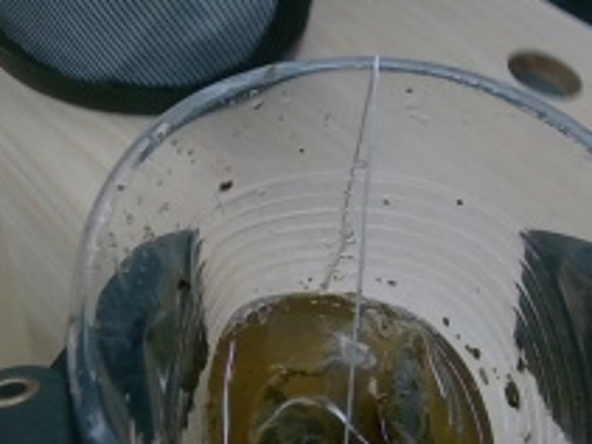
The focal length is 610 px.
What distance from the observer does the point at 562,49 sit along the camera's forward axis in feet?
1.34

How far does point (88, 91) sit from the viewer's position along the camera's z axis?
11.69 inches

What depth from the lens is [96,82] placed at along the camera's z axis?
0.975ft

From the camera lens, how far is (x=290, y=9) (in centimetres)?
31.1

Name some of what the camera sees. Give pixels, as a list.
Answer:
- clear plastic cup (374, 318)

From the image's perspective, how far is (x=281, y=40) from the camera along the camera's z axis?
0.33m

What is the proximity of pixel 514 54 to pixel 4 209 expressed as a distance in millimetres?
317

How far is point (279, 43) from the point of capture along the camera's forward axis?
32.7 cm

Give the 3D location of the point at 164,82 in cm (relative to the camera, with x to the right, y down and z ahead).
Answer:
(-6.5, -6.9, 30.6)

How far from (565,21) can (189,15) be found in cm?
29.1

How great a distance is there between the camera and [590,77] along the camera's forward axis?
0.39 metres

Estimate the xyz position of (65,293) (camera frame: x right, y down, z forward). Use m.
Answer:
(-0.088, 0.028, 0.236)

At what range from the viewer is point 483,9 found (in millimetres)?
425
